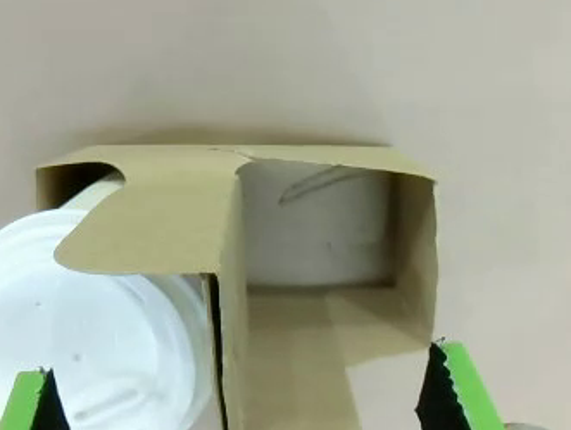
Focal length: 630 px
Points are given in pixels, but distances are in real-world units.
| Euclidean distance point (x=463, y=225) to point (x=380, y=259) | 5.6 centimeters. |
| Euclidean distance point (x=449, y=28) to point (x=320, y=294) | 17.3 centimeters. |
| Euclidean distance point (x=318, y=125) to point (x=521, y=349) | 20.1 centimeters. |
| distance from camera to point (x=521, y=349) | 39.2 centimeters. |
